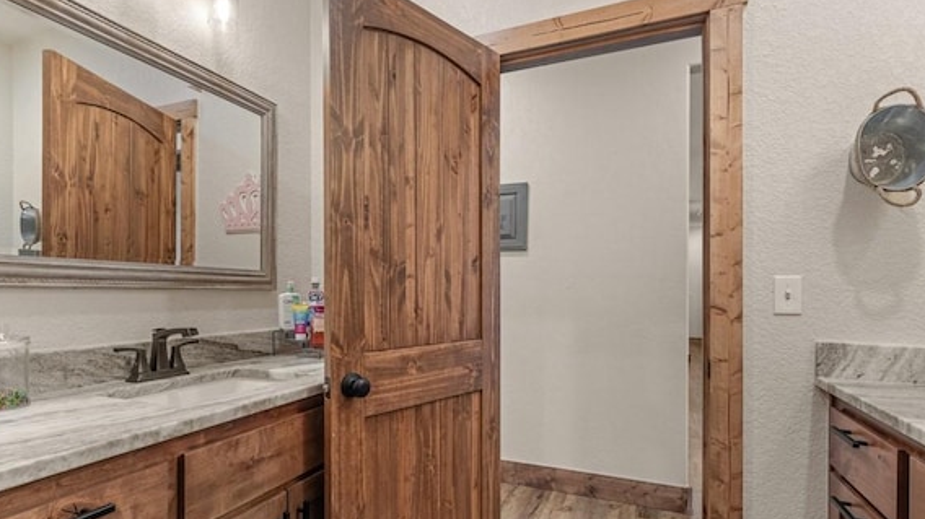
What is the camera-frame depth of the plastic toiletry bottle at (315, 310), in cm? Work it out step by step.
Edge pixels: (315, 280), (317, 348)
Real size across the view ~ 26.8 cm
Apparent size = sqrt((317 - 315)**2 + (348 - 280)**2) = 68 px
Focal length ~ 540 px
Depth = focal length * real size / apparent size = 540 * 26.8 / 68 = 212.8 cm
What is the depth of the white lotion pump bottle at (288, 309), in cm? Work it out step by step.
Edge pixels: (294, 282), (281, 329)
Real size across the view ~ 20.3 cm
Apparent size = sqrt((294 - 281)**2 + (329 - 282)**2) = 49 px
Depth = focal length * real size / apparent size = 540 * 20.3 / 49 = 223.7 cm
